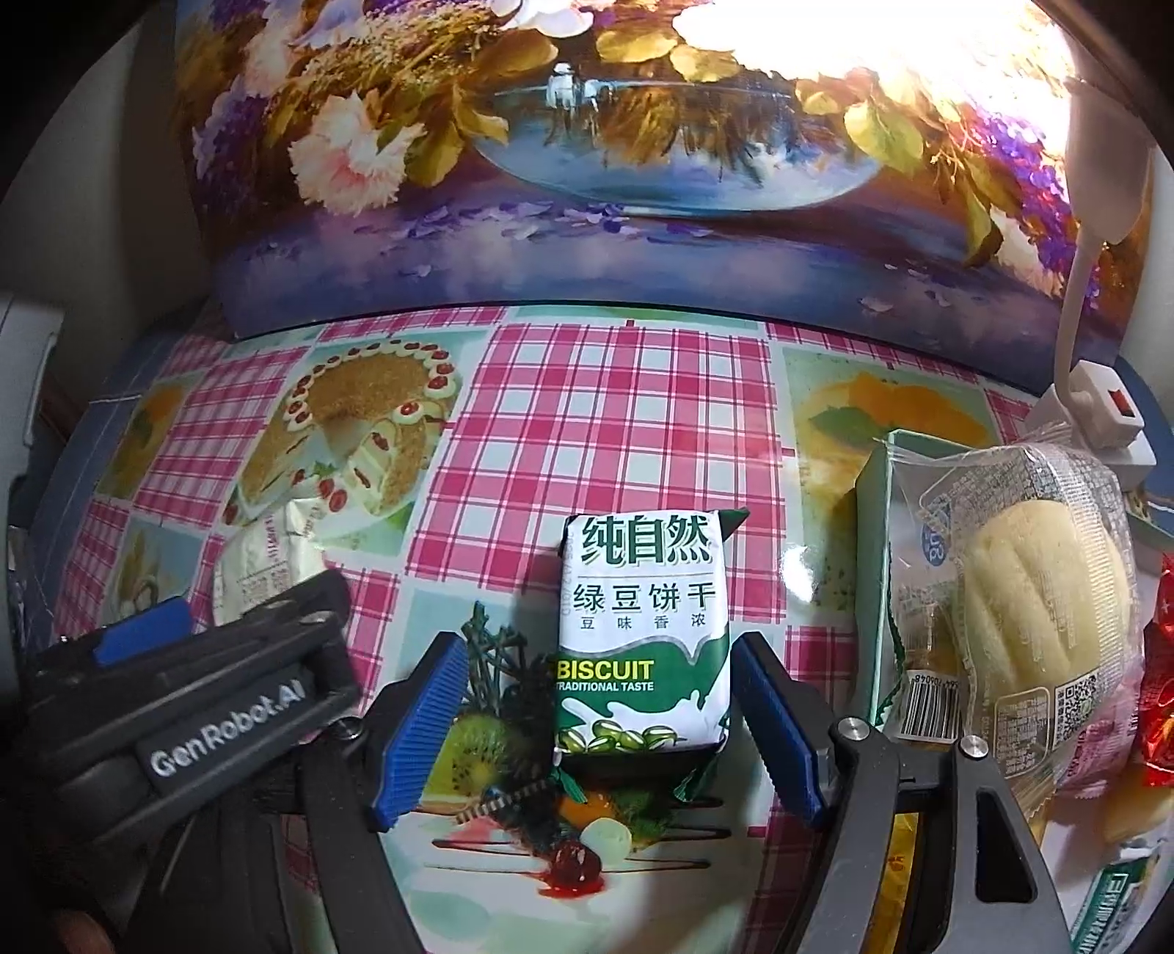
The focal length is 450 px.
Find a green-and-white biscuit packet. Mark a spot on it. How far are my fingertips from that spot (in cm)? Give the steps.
Where the fingertips would meet: pixel (598, 640), depth ≈ 12.9 cm
Green-and-white biscuit packet: pixel (646, 639), depth ≈ 10.1 cm
Ahead = object depth - fingertip depth = 10.1 - 12.9 = -2.8 cm
Right of the fingertips ≈ 1.1 cm
Down from the fingertips ≈ -0.8 cm
Distance = √(ahead² + right² + down²) = √((-2.8)² + 1.1² + (-0.8)²) = 3.1 cm
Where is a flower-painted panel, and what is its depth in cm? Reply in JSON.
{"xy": [588, 184], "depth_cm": 15.2}
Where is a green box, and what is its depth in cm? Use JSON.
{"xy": [877, 558], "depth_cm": 10.2}
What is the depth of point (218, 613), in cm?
12.0
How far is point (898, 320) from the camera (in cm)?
16.2
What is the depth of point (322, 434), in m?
0.178
